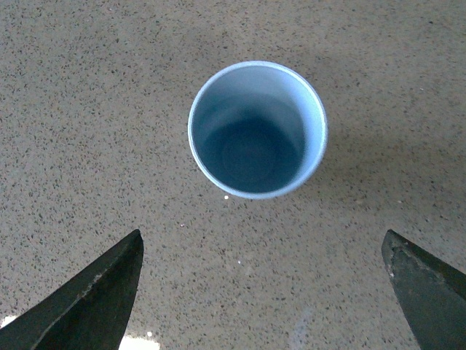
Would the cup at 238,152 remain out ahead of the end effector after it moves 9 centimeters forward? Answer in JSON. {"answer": true}
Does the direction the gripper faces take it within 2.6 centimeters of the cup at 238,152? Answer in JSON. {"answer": false}
